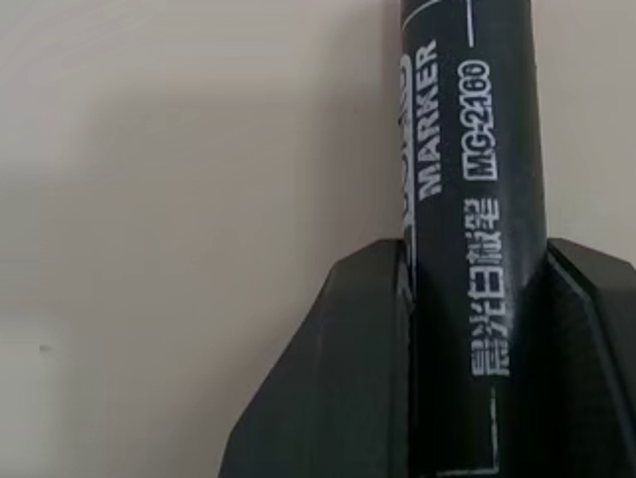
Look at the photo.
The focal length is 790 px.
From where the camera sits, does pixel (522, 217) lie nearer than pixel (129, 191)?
Yes
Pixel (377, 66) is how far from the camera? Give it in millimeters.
Pixel (377, 66) lies at roughly 116 millimeters from the camera.
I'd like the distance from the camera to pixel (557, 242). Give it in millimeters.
Along the camera's viewing axis, pixel (557, 242) is 90 millimeters out.
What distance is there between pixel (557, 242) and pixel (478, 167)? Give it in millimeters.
As the crow flies, pixel (557, 242) to pixel (478, 167) is 13 millimeters.
